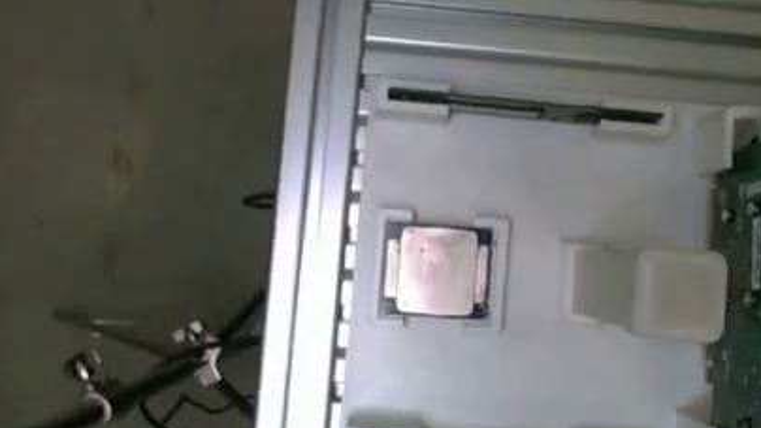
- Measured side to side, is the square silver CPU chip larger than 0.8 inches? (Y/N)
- Y
